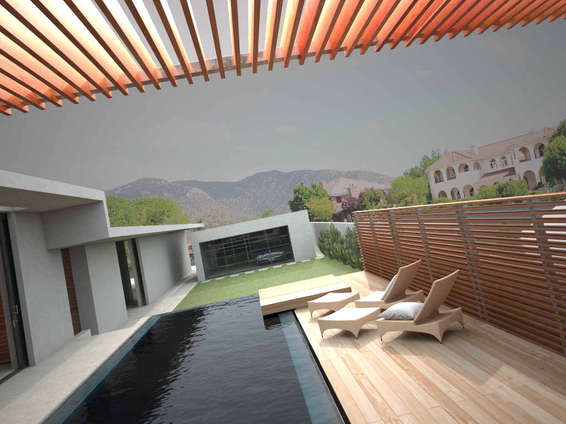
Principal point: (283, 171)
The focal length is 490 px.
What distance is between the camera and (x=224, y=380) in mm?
6717

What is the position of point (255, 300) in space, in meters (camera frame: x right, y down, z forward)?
(-0.72, 3.43, 12.90)

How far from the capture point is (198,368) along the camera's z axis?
24.8ft

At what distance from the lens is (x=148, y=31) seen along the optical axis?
2.42 m

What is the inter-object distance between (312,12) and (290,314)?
850 centimetres

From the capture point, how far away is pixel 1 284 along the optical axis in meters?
10.3

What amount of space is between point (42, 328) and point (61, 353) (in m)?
0.71

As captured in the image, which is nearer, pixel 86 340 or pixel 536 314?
pixel 536 314

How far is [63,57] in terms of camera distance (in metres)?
2.50

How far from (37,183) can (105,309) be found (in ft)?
26.9

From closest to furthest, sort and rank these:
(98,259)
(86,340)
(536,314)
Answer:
(536,314)
(86,340)
(98,259)

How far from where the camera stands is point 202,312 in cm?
1266

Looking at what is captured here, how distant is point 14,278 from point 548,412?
1018cm

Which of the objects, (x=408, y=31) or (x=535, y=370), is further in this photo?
(x=535, y=370)

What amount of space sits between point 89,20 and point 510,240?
5.42 metres

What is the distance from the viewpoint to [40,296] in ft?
36.1

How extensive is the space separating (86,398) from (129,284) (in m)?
17.8

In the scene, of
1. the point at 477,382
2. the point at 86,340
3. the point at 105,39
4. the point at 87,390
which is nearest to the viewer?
the point at 105,39

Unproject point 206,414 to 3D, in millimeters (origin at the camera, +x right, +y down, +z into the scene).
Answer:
(-880, 2805, 5613)

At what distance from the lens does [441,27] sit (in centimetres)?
339

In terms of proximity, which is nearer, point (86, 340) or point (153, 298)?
point (86, 340)

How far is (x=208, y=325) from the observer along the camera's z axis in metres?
10.8

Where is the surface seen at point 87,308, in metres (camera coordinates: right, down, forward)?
(-5.75, 4.05, 14.33)
